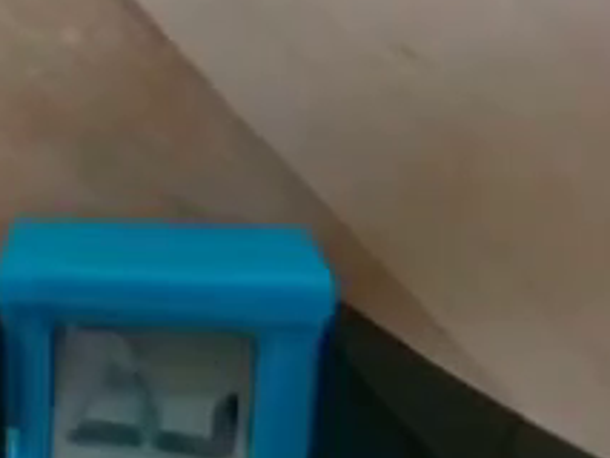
(1) Give me the range from the camera to pixel (173, 241). A rough figure will do.
Solution: ~4 inches.
(2) How far do you reckon pixel (402, 30) is from pixel (184, 439)? A rough figure will do.
Solution: ~2 inches.
(3) Find the distance between pixel (519, 176) and pixel (259, 244). A rough figure will do.
Solution: ~1 inch.
(4) Depth estimate for pixel (519, 176), please. A rough figure will do.
Solution: ~4 inches.
